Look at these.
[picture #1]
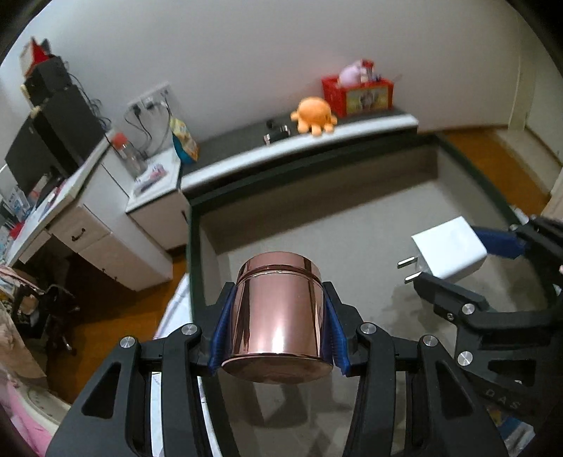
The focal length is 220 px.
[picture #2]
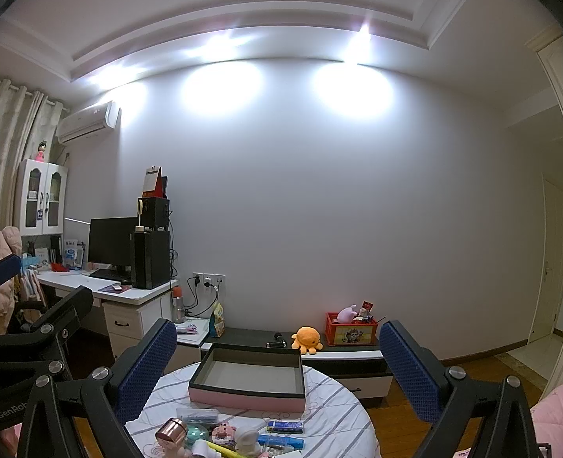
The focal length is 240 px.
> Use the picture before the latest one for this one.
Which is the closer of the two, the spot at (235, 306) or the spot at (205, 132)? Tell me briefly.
The spot at (235, 306) is nearer.
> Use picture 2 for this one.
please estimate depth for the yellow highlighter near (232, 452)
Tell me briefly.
Depth: 28.6 cm.
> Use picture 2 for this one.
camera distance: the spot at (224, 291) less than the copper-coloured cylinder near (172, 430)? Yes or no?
No.
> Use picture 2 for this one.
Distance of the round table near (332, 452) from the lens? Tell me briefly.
Maybe 30.8 cm.
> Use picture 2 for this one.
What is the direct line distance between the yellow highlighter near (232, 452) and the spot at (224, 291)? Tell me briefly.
Around 140.3 cm.
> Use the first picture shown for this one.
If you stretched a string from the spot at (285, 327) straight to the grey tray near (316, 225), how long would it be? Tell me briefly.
The distance is about 14.5 cm.
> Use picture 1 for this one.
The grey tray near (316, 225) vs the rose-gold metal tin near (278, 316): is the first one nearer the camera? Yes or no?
No.
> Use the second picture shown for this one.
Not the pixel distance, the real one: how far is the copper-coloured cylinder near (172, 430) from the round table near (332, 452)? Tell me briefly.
Roughly 30.4 cm in a straight line.
